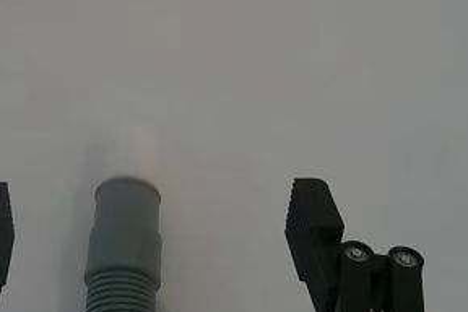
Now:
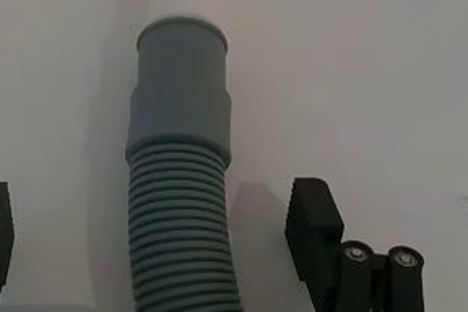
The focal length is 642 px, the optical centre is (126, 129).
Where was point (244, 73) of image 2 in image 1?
[180, 212]
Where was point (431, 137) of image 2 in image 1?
hidden
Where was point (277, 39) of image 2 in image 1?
[205, 184]
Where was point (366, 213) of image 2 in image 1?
out of view
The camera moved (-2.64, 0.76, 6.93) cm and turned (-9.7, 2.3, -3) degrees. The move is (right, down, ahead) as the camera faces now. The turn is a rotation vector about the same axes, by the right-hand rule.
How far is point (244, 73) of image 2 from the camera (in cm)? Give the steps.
Same point in image 1: (180, 212)
Lens distortion: small
With the camera's turn undone = (180, 212) rotated by (9.7, -2.3, 3) degrees = (152, 105)
Disparity in x = 152 − 244 = -92 px
Pixels from centre = 152 − 126 = 26 px
Depth = (focal length × move right − pixels from centre × move ahead) / disparity = (642 × (-2.64) − 26 × 6.93) / (-92) = (-1694.88 − 180.18) / (-92) = -1875.06 / (-92) = 20.4 cm
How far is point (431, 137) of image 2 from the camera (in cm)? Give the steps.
Same point in image 1: hidden, so can't triangulate
Depth by eye ≈ 19.1 cm
